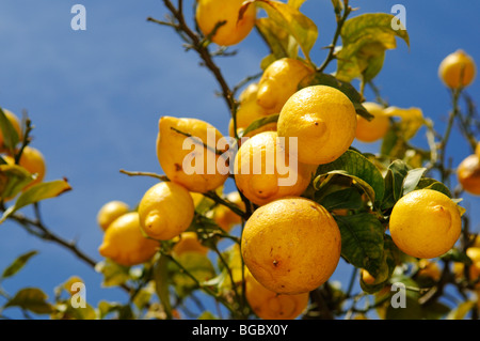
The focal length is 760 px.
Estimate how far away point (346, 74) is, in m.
0.757
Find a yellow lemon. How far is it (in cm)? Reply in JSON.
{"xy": [291, 245], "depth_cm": 53.9}
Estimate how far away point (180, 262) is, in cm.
86.0
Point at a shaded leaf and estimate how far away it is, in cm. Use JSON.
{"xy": [355, 172], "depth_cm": 60.6}
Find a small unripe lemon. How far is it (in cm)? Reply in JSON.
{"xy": [165, 211], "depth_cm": 62.6}
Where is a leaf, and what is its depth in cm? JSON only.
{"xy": [339, 87], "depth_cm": 67.2}
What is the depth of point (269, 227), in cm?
54.3
